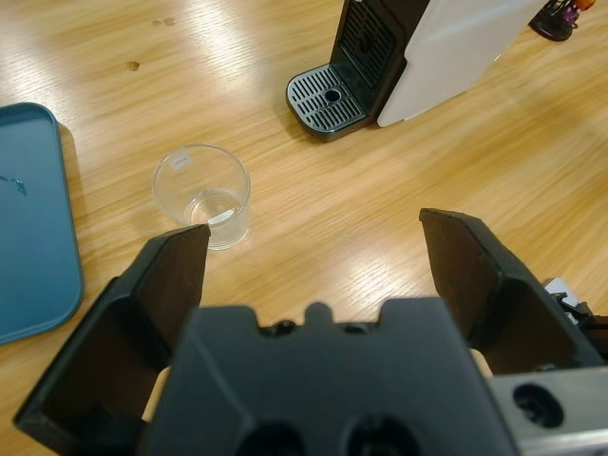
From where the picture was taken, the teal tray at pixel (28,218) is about 26.6cm away.
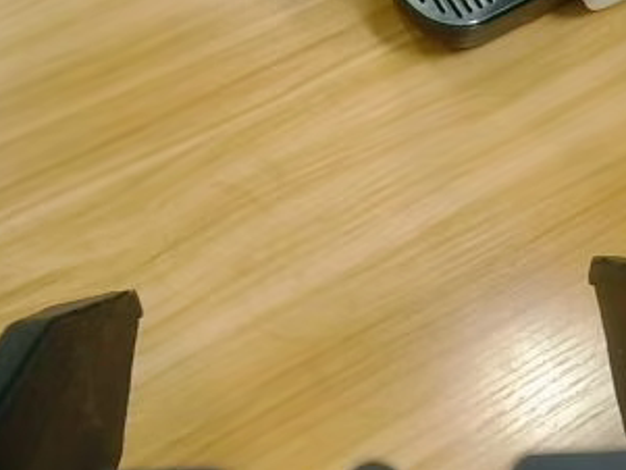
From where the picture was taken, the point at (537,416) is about 27.2cm away.
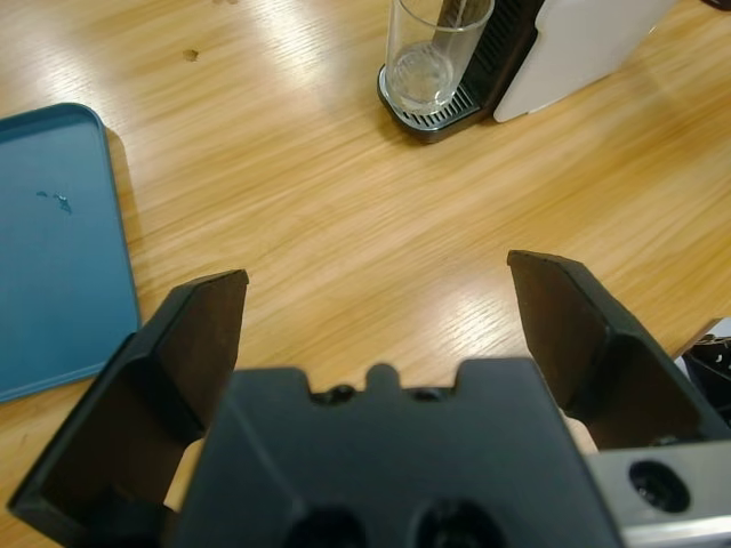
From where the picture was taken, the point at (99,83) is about 30.7cm away.
